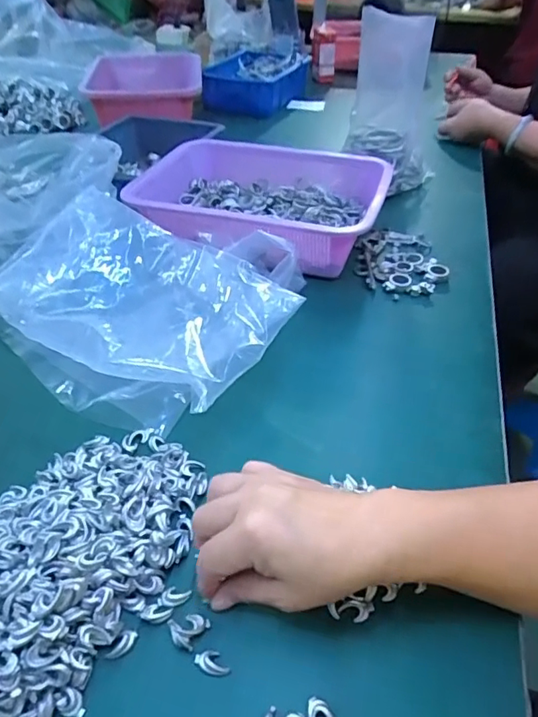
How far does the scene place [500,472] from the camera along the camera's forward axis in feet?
1.343

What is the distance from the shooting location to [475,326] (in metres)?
0.548

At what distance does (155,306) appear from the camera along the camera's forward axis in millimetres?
511

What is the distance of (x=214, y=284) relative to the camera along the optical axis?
504mm

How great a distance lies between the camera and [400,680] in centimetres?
29.8

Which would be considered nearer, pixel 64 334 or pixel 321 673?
pixel 321 673

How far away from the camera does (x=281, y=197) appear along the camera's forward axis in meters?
0.700

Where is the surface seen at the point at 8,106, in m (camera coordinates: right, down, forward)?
(-0.520, -0.503, 1.027)

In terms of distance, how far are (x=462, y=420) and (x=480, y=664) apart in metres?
0.201

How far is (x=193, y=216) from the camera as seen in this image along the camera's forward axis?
0.593 meters

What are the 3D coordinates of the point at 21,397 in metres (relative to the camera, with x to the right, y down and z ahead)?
(-0.230, 0.036, 0.479)

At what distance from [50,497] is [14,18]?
139.8 cm

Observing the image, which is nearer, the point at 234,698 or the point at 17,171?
the point at 234,698

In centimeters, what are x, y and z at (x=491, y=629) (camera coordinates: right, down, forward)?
(13.5, 16.4, 31.3)

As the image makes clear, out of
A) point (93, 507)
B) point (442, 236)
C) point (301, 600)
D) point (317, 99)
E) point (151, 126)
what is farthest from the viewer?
point (317, 99)

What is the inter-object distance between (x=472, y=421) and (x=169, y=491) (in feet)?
0.863

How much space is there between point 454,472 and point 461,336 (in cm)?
17.3

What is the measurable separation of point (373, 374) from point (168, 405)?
0.197 metres

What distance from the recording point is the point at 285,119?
44.01 inches

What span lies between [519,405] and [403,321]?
73.1 centimetres

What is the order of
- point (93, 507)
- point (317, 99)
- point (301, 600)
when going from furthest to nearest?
1. point (317, 99)
2. point (93, 507)
3. point (301, 600)

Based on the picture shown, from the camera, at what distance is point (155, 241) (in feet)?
1.832

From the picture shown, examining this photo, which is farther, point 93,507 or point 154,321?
point 154,321
